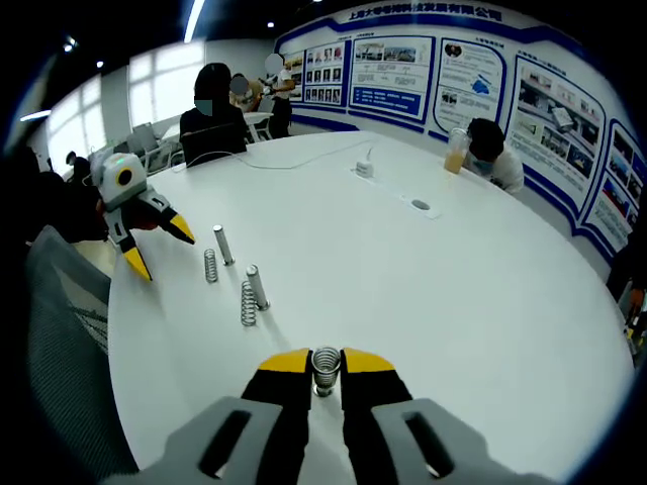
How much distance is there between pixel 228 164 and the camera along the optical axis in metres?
0.572

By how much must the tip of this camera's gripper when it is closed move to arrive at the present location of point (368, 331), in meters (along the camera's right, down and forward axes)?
(0.038, 0.023, 0.077)

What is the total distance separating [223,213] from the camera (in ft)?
1.170

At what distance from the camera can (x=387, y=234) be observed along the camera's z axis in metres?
0.330

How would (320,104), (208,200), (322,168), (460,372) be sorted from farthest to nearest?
(320,104), (322,168), (208,200), (460,372)

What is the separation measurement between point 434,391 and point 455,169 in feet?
2.458

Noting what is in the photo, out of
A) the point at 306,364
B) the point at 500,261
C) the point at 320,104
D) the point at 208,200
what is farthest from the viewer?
the point at 320,104

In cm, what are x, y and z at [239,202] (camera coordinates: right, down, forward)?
(-17.4, -9.1, 38.7)

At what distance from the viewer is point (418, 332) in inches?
7.93

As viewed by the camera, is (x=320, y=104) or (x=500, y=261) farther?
(x=320, y=104)

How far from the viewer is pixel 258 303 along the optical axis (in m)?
0.212

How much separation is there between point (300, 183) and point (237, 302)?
1.046 ft

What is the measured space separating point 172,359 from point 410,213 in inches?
17.22

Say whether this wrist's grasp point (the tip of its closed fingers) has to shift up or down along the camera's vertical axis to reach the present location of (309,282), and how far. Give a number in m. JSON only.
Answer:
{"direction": "up", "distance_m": 0.022}

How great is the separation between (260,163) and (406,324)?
56.4 cm

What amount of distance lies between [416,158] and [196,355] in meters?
0.875

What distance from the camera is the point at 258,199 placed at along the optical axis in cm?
39.5

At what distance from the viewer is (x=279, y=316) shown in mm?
211

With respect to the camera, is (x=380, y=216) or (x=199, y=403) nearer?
(x=199, y=403)

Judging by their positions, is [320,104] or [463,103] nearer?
[463,103]

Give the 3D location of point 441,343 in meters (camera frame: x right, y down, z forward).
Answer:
(0.123, 0.102, 0.191)

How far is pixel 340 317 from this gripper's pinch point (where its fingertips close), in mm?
91

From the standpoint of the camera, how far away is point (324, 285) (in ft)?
0.812

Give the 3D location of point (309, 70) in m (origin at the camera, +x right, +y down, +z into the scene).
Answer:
(-0.298, -3.039, 2.655)

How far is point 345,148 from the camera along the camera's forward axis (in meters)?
0.724

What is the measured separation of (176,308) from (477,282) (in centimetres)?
41.0

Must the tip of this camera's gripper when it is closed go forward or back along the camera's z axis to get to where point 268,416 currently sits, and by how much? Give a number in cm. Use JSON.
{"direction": "back", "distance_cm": 7.9}
